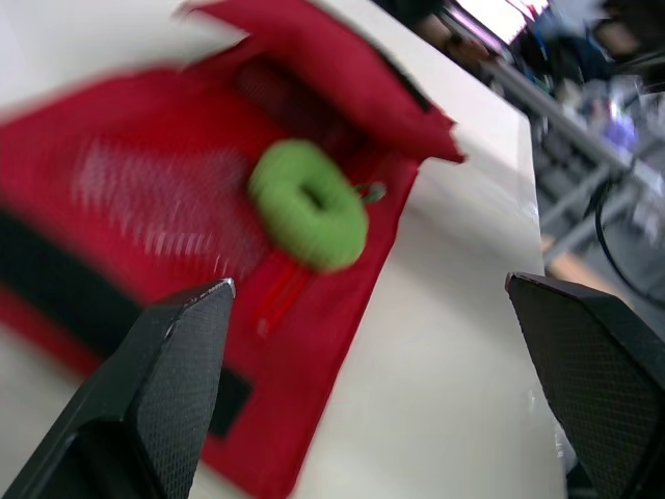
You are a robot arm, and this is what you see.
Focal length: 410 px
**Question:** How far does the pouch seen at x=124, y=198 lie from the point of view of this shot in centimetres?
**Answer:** 15.8 cm

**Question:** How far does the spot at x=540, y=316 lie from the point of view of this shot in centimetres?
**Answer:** 8.8 cm

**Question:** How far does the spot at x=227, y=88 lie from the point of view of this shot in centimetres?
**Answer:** 24.6 cm

